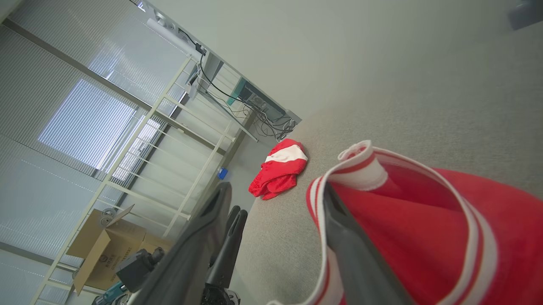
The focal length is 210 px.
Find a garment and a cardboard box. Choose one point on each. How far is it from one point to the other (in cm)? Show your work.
Garment: pixel (283, 165), depth ≈ 47.7 cm
Cardboard box: pixel (104, 246), depth ≈ 167.4 cm
Offset in the image plane ≈ 157.9 cm
Depth offset = 167.4 - 47.7 = 119.7 cm
Straight-line distance = √(offset in the image plane² + depth offset²) = √(157.9² + 119.7²) = 198.1 cm
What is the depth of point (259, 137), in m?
2.08
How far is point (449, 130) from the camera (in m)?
0.24
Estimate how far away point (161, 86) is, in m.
2.24
